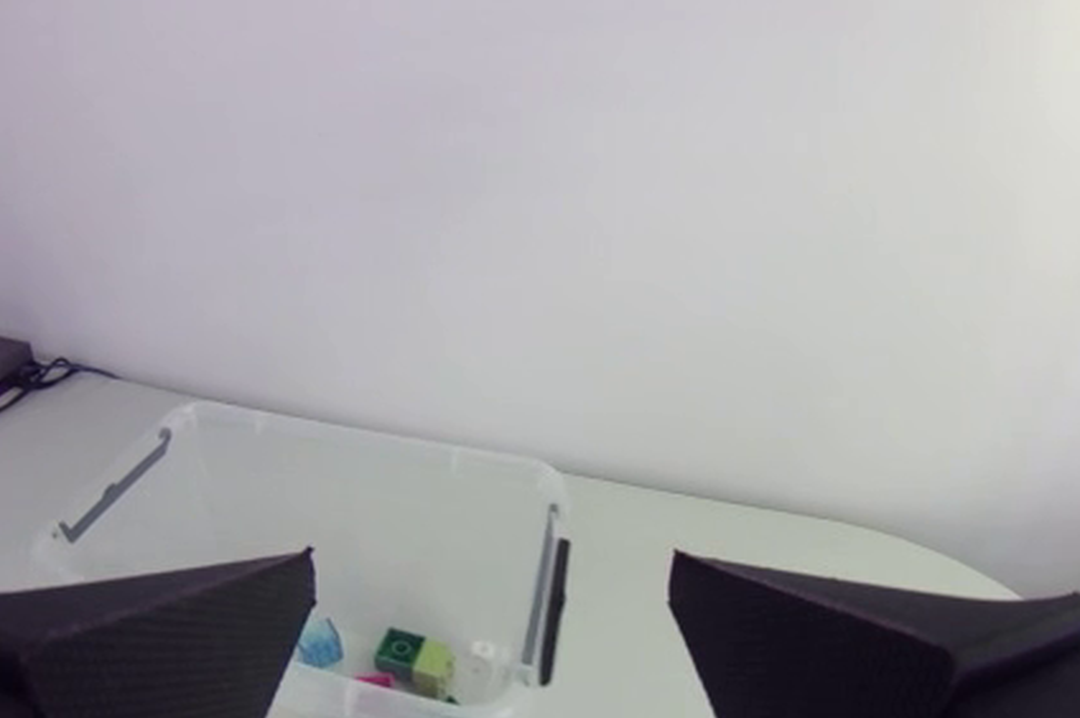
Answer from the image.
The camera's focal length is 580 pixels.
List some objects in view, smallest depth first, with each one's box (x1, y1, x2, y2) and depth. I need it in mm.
- green block: [413, 639, 456, 700]; 379 mm
- green block: [374, 629, 425, 682]; 392 mm

